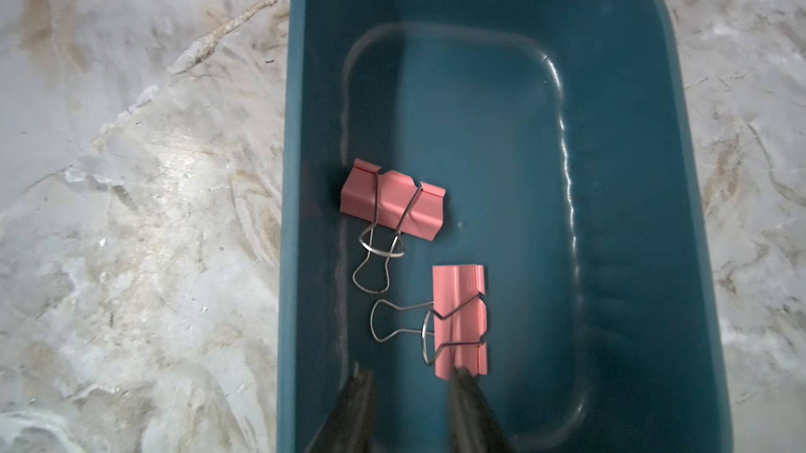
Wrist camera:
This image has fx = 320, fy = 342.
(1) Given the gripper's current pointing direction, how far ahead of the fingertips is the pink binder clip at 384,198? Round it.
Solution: 3 inches
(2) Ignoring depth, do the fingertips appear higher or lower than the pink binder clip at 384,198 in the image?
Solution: lower
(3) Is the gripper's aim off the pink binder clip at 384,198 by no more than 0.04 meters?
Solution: yes
